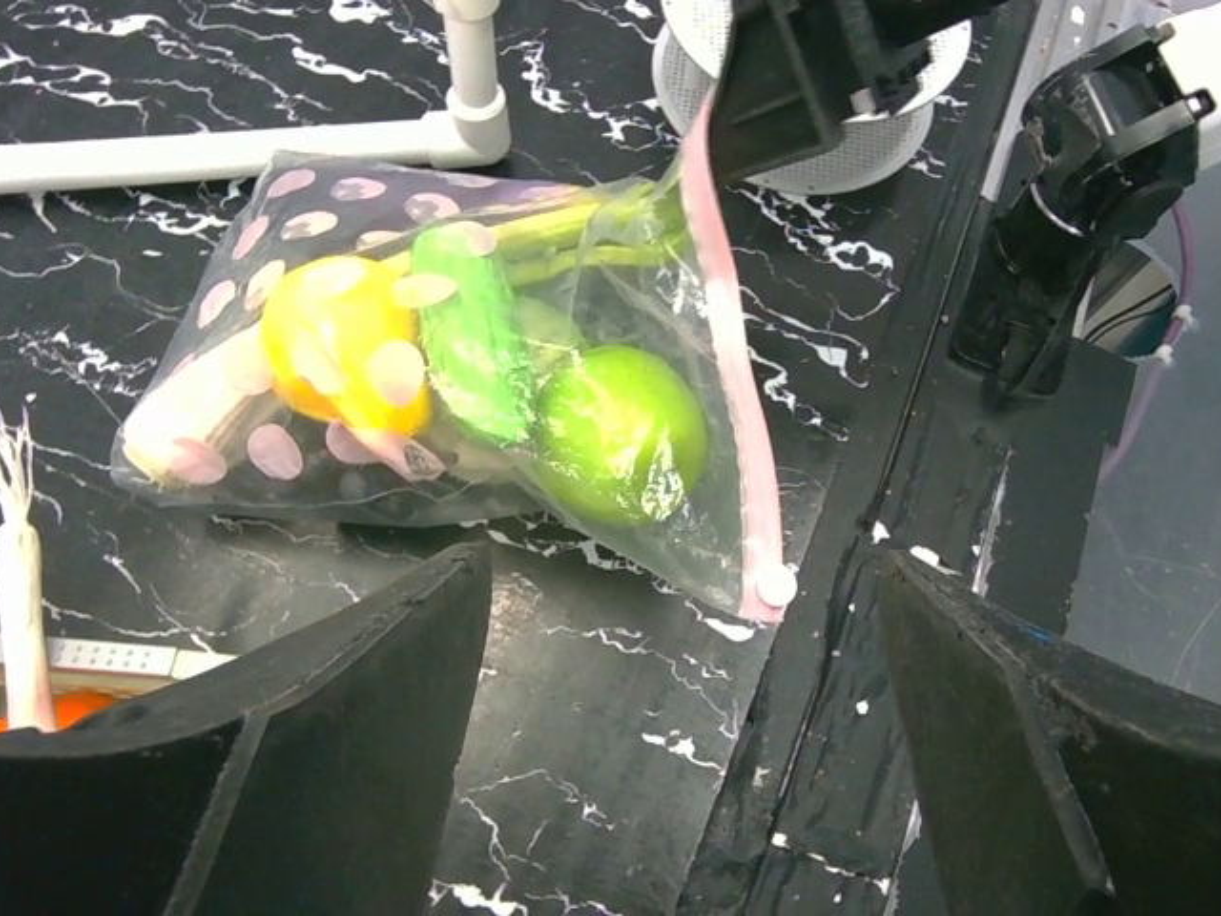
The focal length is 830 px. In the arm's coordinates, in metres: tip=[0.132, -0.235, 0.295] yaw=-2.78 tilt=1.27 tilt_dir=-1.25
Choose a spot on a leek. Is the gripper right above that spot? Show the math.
Leek: pixel (18, 592)
Spot straight below the gripper: (611, 718)
Offset right in the image: about -0.228 m
Offset up in the image: about 0.031 m
Image right, in the arm's axes = (cos(yaw), sin(yaw)) = (cos(-2.78), sin(-2.78)) = (-0.935, -0.354)
Image up, in the arm's axes = (-sin(yaw), cos(yaw)) = (0.354, -0.935)
Move = offset right * image right + offset up * image up = -0.228 * (-0.935, -0.354) + 0.031 * (0.354, -0.935) = (0.224, 0.052) m
Goal = tip + move = (0.132, -0.235) + (0.224, 0.052) = (0.356, -0.183) m
Distance to move = sqrt(0.224^2 + 0.052^2) = 0.230 m
Lined up (within 0.02 m)? 0.230 >= 0.02, so no
